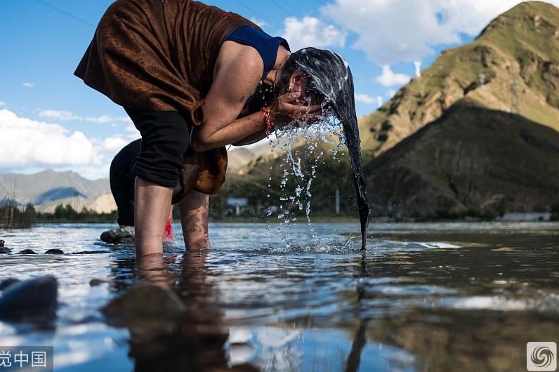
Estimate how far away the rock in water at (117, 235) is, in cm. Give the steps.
Edges: (100, 235), (134, 235)
Real size ~ 38.1 cm
Size in pixels = 134 - 100 = 34 px
Focal length ~ 570 px
Distance from the camera = focal length * real size / size in pixels = 570 * 38.1 / 34 = 638.7 cm
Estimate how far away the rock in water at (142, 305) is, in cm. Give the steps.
Edges: (100, 312), (182, 303)
Real size ~ 22.2 cm
Size in pixels = sqrt((182 - 100)**2 + (312 - 303)**2) = 82 px
Distance from the camera = focal length * real size / size in pixels = 570 * 22.2 / 82 = 154.3 cm
